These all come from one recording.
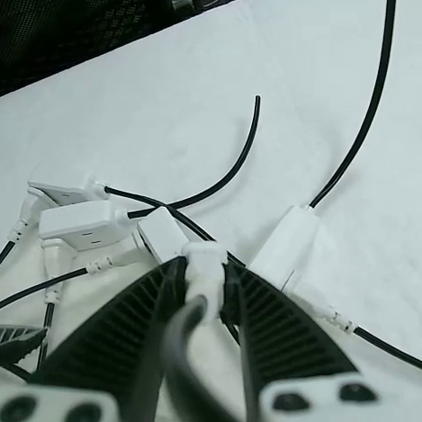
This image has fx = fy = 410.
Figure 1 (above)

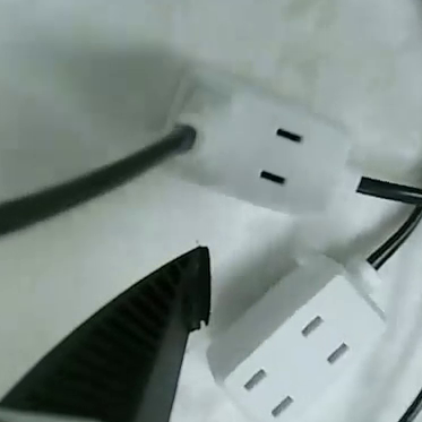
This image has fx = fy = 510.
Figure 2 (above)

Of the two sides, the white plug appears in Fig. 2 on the right.
